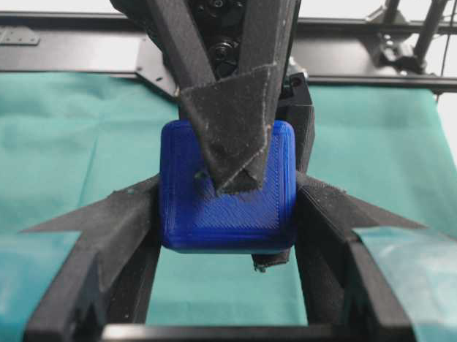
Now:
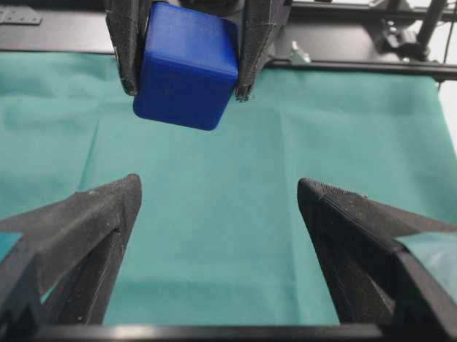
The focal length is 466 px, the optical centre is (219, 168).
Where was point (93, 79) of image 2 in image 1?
[91, 98]
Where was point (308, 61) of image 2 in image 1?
[305, 76]
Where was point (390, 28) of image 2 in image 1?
[387, 42]
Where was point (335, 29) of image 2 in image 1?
[332, 44]
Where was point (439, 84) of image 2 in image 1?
[437, 96]
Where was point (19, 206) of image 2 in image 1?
[17, 227]
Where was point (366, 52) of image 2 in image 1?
[364, 66]
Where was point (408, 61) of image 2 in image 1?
[405, 74]
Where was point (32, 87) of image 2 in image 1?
[30, 107]
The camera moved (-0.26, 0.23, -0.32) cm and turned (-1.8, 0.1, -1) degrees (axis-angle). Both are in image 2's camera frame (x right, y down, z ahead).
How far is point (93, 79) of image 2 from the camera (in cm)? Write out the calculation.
Match in image 1: (91, 98)
Lens distortion: small
Corrected for the turn = (91, 98) rotated by (1.8, -0.1, 1) degrees = (91, 81)
Disparity in x = 91 - 93 = -2 px, too small to triangulate
Estimated depth: about 64.8 cm
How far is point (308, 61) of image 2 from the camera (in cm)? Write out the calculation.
Match in image 1: (305, 76)
Lens distortion: small
Corrected for the turn = (305, 76) rotated by (1.8, -0.1, 1) degrees = (306, 62)
Disparity in x = 306 - 308 = -2 px, too small to triangulate
Estimated depth: about 67.3 cm
